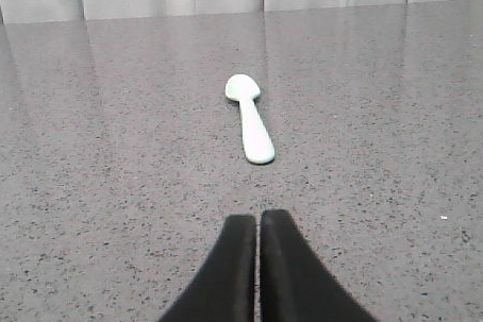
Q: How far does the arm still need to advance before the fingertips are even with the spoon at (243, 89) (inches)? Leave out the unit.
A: 14.3
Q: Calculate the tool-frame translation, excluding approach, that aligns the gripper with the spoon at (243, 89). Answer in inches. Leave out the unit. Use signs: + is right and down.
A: [-0.2, 3.4]
